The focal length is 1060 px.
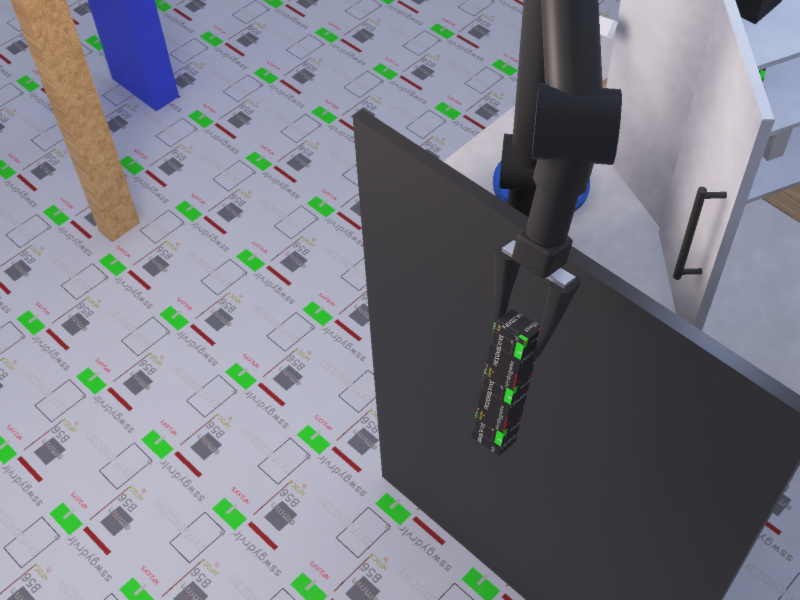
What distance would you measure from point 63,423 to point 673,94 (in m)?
1.612

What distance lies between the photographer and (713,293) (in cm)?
137.5

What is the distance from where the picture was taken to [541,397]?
1588mm

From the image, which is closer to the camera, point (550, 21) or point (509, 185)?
point (550, 21)

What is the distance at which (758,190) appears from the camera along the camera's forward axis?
1655mm

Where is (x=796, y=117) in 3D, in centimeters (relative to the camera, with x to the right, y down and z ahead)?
(57.7, -26.5, 154.5)

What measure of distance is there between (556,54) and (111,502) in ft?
5.375

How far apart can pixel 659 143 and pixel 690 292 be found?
239 millimetres

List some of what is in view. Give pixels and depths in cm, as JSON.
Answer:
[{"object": "box", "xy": [505, 381], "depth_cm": 128.1}]

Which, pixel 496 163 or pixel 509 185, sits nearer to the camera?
pixel 509 185

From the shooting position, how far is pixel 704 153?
4.444 feet

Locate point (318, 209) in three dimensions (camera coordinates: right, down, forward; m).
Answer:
(-0.216, -0.240, 2.819)

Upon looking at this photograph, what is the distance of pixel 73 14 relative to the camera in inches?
131.70

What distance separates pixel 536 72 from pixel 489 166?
0.444 meters

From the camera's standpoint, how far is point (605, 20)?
59.11 inches

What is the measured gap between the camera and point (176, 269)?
270.7 cm

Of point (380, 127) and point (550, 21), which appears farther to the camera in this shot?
point (380, 127)

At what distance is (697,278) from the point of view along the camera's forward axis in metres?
1.405
